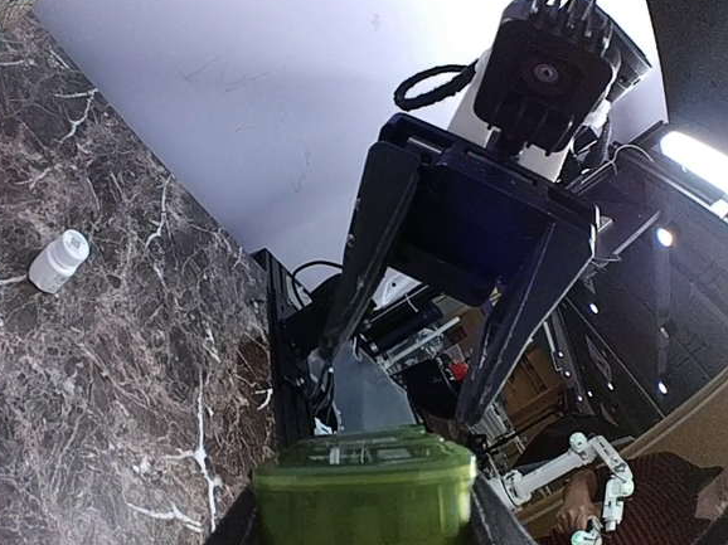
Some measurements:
<question>The white bottle is the destination. Which way should the green container at (387,492) be pushed: left or right? Format: JSON</question>
<answer>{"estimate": "left"}</answer>
<question>The white bottle doesn't move, so does the green container at (387,492) have to travel farther from the camera or closer to the camera to get to it? Format: JSON</question>
<answer>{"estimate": "farther"}</answer>
